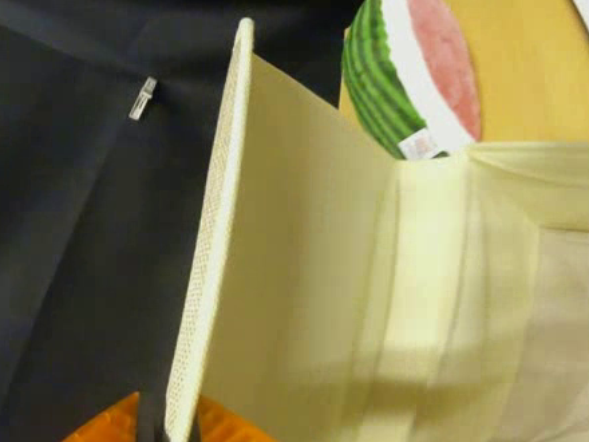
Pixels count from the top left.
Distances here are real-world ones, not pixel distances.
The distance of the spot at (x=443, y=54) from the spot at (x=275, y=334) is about 40.7 centimetres.
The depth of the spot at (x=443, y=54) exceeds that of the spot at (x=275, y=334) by 26.0 centimetres.
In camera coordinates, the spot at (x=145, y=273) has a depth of 84.2 centimetres.
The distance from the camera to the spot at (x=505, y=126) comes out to 44.9 centimetres.
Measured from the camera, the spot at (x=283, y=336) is 17.7 centimetres away.
